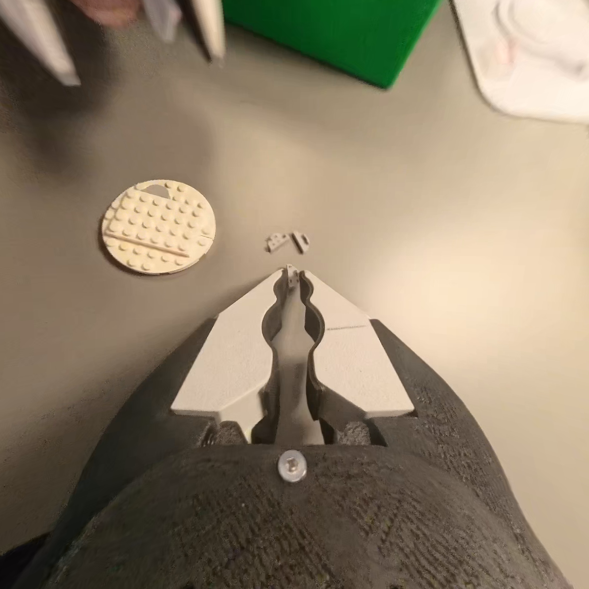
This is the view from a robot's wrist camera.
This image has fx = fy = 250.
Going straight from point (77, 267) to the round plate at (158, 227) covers 50 mm.
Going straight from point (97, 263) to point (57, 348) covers 50 mm.
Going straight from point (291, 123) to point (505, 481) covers 223 mm.
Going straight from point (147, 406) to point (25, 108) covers 226 mm.
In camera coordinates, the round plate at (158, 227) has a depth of 147 mm.
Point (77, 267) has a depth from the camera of 142 mm.
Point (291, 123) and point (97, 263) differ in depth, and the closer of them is point (97, 263).
